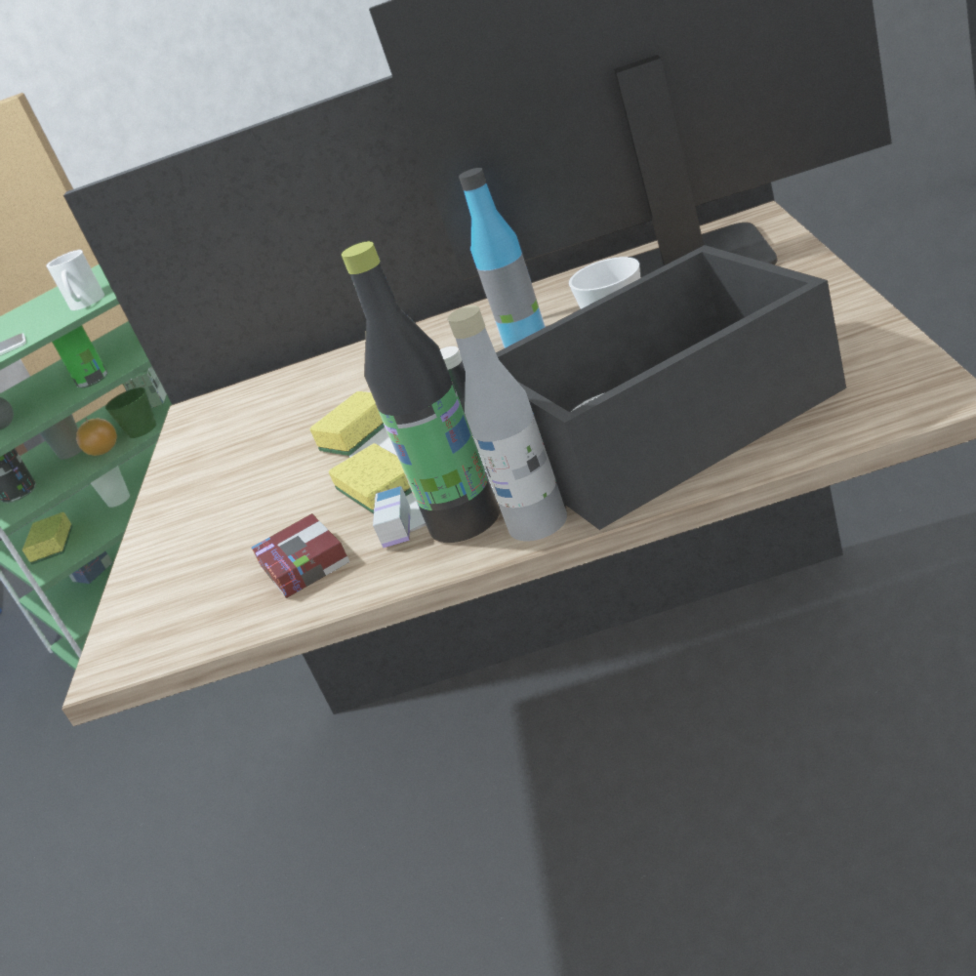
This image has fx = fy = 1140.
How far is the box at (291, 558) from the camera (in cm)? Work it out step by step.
Actual size ≈ 7.7 cm
Opposite edges: (267, 573), (333, 535)
Size in pixels = √((333 - 267)² + (573 - 535)²) = 76 px
Distance = focal length × actual size / size in pixels = 1140 × 7.7 / 76 = 115.5 cm
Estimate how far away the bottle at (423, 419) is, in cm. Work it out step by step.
Actual size ≈ 30.6 cm
Opposite edges: (357, 244), (468, 539)
Size in pixels = √((468 - 357)² + (539 - 244)²) = 315 px
Distance = focal length × actual size / size in pixels = 1140 × 30.6 / 315 = 110.7 cm
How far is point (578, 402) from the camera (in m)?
1.233
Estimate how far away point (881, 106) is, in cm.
141.9
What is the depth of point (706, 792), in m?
1.657
